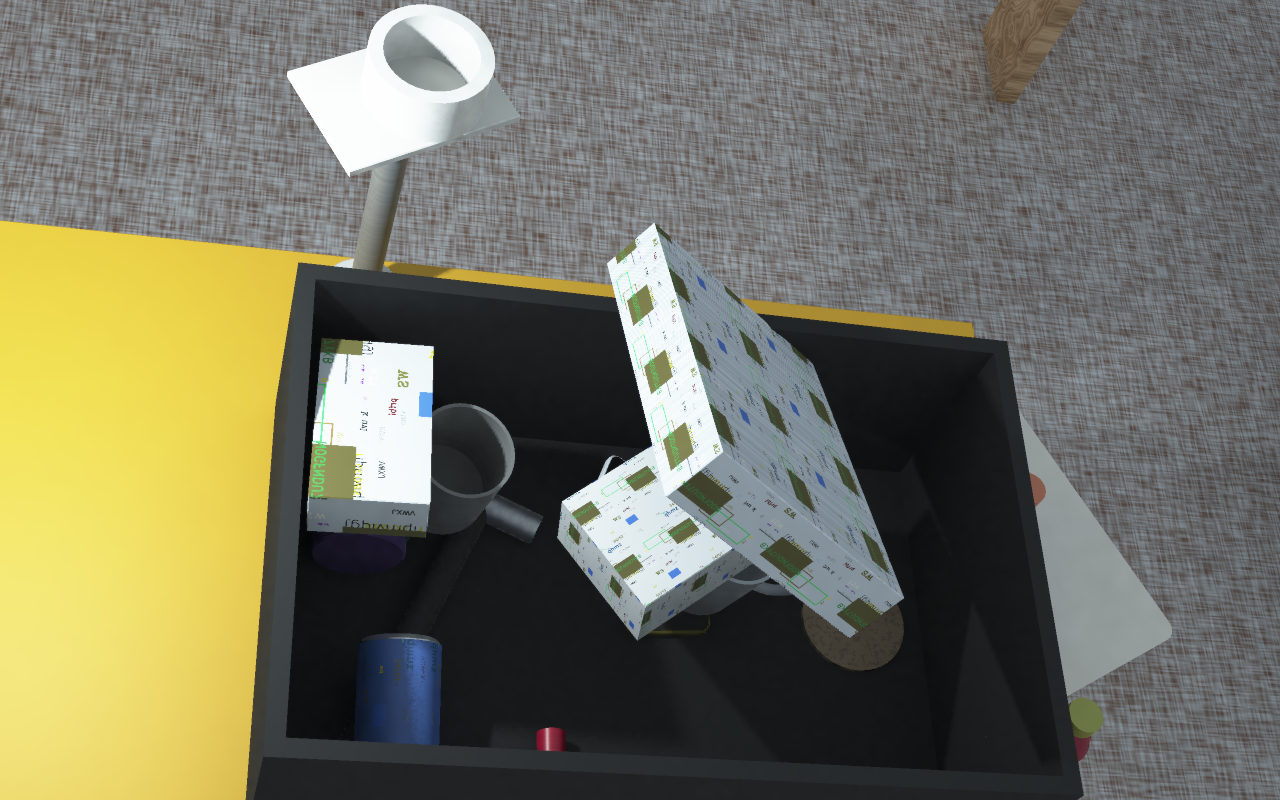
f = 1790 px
Which one is deeper in the image, the box near (372, 439) or pixel (724, 272)?
1: pixel (724, 272)
2: the box near (372, 439)
=> 1
Depth of pixel (282, 743) from the viewer?
1: 0.62 m
2: 0.32 m
3: 1.20 m
4: 2.33 m
=> 3
Which has more distance from the camera: the mug near (466, 465) or pixel (1100, 183)?
1: the mug near (466, 465)
2: pixel (1100, 183)
=> 2
Let me know the depth of the can near (398, 689).
1: 1.38 m
2: 0.86 m
3: 3.58 m
4: 2.22 m
=> 1
Estimate the true distance between the box near (372, 439) and the mug near (466, 465).
1: 0.17 m
2: 0.10 m
=> 1
